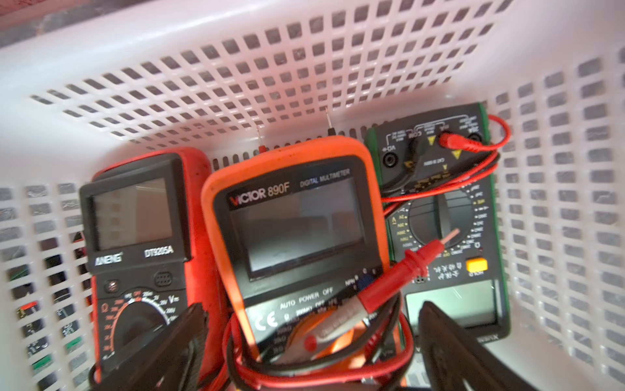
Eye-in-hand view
### Moving the center of a region of interest from the red-and-black multimeter located at (153, 269) over to the orange multimeter located at (294, 217), is the horizontal move to the right or left? Format: JSON
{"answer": "right"}

### Suppose someone rolled the red-and-black multimeter located at (153, 269) directly at the orange multimeter located at (294, 217). Would it head toward the right or left of the photo? Format: JSON
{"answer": "right"}

### Is the left half of the image free of the part of the white perforated basket located at (166, 74)? Format: JSON
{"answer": "no"}

### Would the white perforated basket located at (166, 74) have to move rightward in the picture to reach its centre? Format: JSON
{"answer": "yes"}

